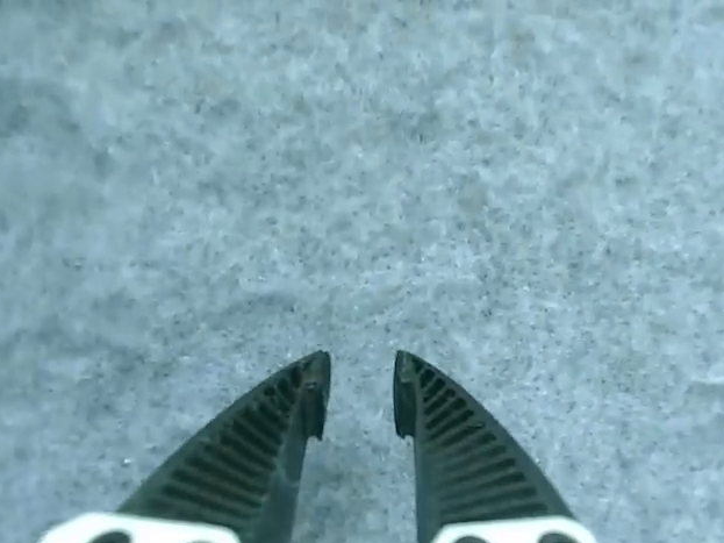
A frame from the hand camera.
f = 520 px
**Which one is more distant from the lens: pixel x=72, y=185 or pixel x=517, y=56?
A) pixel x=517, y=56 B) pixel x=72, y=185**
A

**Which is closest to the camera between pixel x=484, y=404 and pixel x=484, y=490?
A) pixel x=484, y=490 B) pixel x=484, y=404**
A

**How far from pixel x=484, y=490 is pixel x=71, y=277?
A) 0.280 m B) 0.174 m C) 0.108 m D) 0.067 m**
C

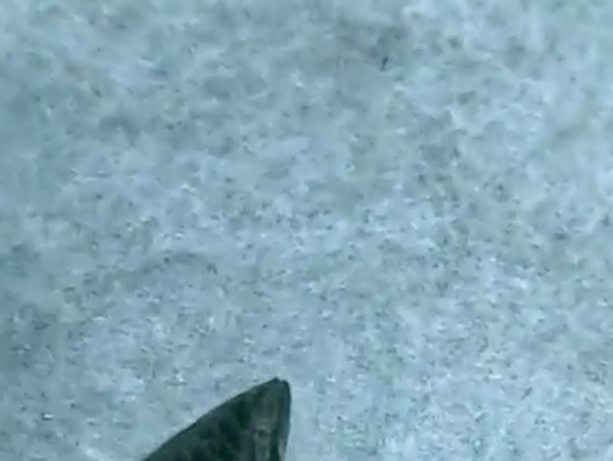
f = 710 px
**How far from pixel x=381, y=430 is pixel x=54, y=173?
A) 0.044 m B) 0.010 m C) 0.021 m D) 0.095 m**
D

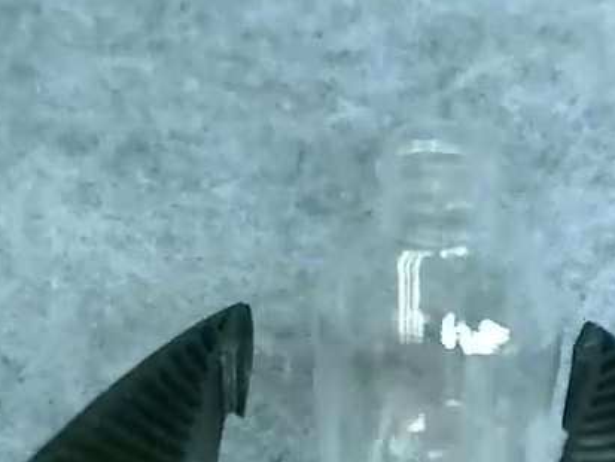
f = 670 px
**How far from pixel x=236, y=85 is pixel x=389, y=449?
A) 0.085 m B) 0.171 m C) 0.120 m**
A

